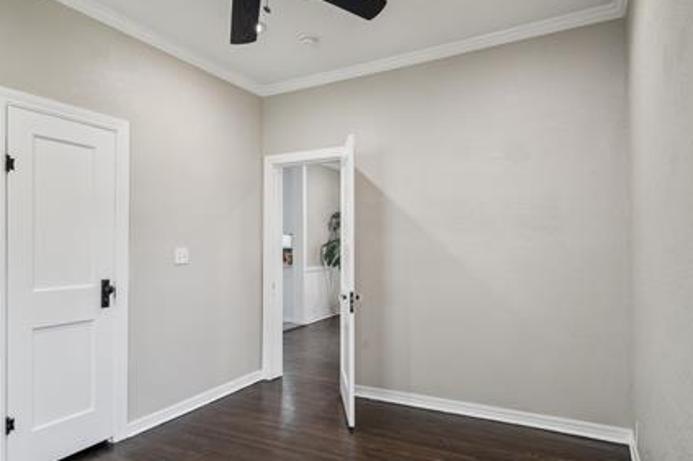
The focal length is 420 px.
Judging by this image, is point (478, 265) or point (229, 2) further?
point (478, 265)

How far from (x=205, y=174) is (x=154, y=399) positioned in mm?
1857

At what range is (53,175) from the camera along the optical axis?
2.53 m

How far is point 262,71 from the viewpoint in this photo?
12.7ft

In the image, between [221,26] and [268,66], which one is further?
[268,66]

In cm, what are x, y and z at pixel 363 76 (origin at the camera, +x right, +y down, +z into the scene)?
(15, -138, 382)

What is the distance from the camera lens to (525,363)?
3.12m

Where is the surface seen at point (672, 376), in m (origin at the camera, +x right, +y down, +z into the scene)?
(1.19, 0.54, 1.57)

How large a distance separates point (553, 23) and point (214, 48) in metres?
2.56

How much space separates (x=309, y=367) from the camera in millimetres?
4612

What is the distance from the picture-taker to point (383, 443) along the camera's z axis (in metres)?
2.82

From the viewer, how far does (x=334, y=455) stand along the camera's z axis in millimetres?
2664

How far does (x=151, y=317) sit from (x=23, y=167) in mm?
1325

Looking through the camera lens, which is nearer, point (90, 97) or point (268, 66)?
point (90, 97)

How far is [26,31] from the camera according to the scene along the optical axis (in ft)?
8.01

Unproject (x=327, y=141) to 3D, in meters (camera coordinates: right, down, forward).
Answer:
(-0.18, -0.83, 3.97)

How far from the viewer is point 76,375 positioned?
2.63m

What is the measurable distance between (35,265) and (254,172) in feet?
7.05

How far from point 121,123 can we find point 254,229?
1609 mm

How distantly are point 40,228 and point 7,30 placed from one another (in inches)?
44.5

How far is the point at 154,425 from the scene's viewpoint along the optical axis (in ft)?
10.1
